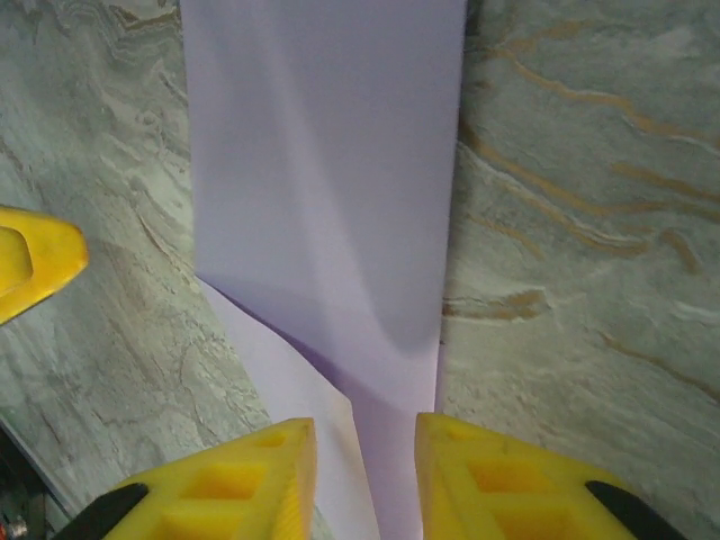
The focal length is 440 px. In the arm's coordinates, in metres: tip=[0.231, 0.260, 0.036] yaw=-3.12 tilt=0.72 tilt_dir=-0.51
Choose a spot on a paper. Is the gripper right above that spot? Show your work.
Paper: pixel (323, 101)
Spot straight below the gripper: (414, 405)
Gap right in the picture ≈ -0.026 m
Gap up in the picture ≈ 0.078 m
Picture right, in the arm's axes = (cos(yaw), sin(yaw)) = (cos(-3.12), sin(-3.12)) = (-1.000, -0.022)
Picture up, in the arm's axes = (-sin(yaw), cos(yaw)) = (0.022, -1.000)
Move = gap right × picture right + gap up × picture up = -0.026 × (-1.000, -0.022) + 0.078 × (0.022, -1.000) = (0.028, -0.077) m
New position = tip + move = (0.231, 0.260) + (0.028, -0.077) = (0.259, 0.183) m
Distance to move = √(0.028² + (-0.077)²) = 0.082 m
Lined up (within 0.02 m)? 0.082 ≥ 0.02, so no
